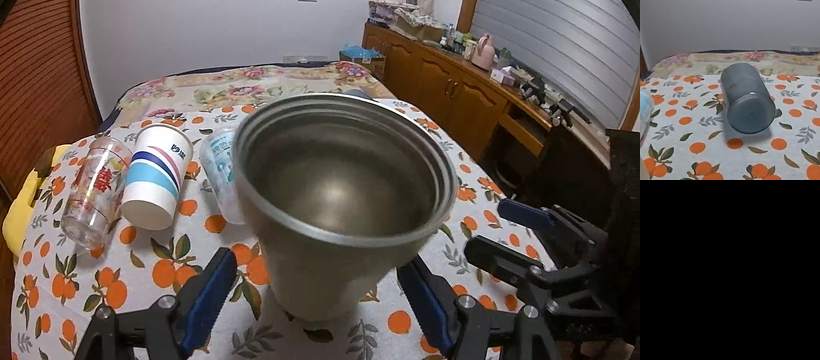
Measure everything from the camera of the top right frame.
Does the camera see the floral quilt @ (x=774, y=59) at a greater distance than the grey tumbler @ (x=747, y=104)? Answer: yes
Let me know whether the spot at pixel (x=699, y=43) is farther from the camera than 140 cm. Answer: yes
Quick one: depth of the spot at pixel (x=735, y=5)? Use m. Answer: 2.01 m
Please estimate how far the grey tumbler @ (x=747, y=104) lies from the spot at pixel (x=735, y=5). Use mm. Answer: 2021 mm
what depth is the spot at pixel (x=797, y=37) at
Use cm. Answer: 208 cm
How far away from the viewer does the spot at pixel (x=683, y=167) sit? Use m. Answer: 0.21 m
